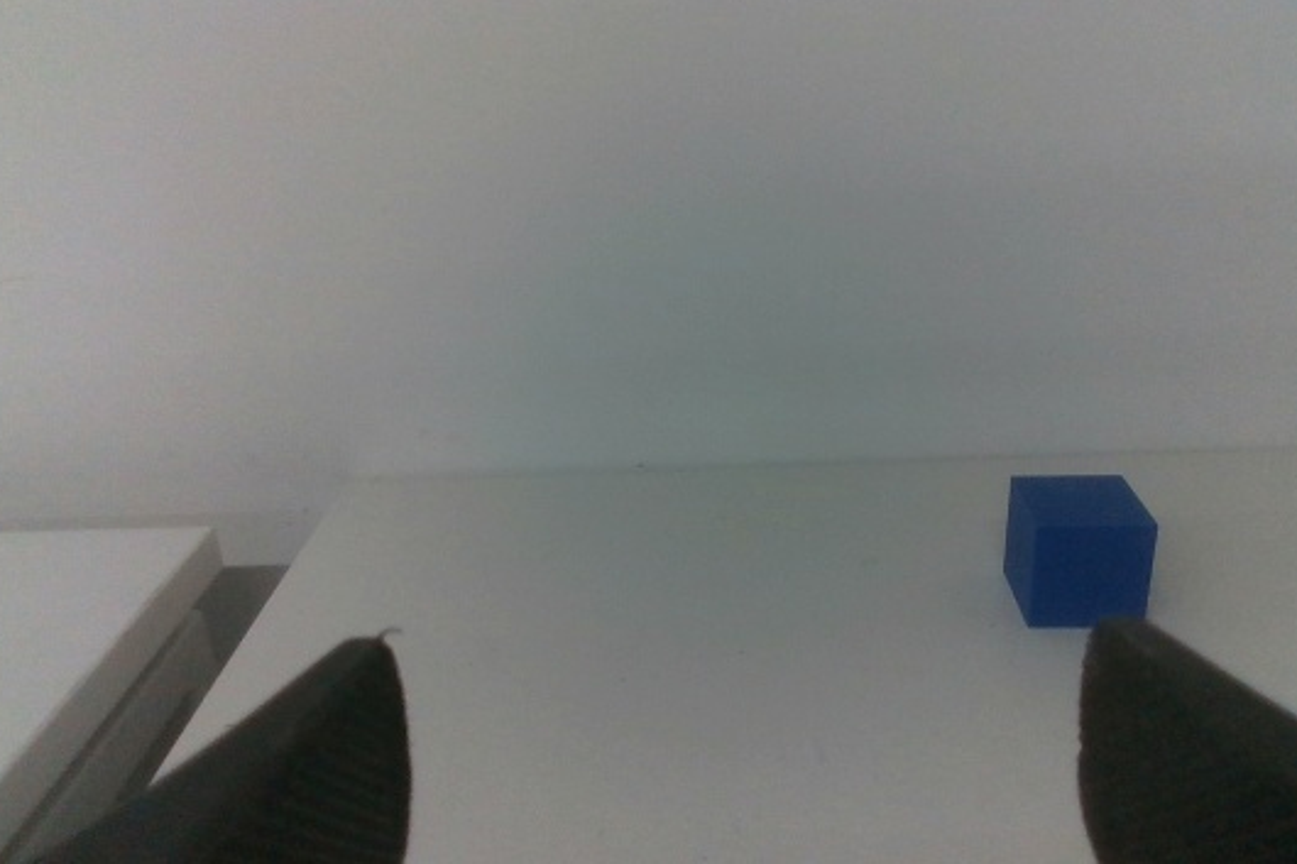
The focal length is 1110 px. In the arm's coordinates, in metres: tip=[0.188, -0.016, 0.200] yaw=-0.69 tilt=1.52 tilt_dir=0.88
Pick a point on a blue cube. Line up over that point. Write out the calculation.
Blue cube: pixel (1075, 547)
Where the gripper would land: below the image
Error right in the image ≈ 0.151 m
Error up in the image ≈ 0.305 m
Image right, in the arm's axes = (cos(yaw), sin(yaw)) = (cos(-0.69), sin(-0.69)) = (0.771, -0.637)
Image up, in the arm's axes = (-sin(yaw), cos(yaw)) = (0.637, 0.771)
Move = error right × image right + error up × image up = 0.151 × (0.771, -0.637) + 0.305 × (0.637, 0.771) = (0.311, 0.139) m
Target = tip + move = (0.188, -0.016) + (0.311, 0.139) = (0.499, 0.123) m
Distance to move = √(0.311² + 0.139²) = 0.341 m
Lined up before the move (within 0.02 m)? 0.341 ≥ 0.02, so no
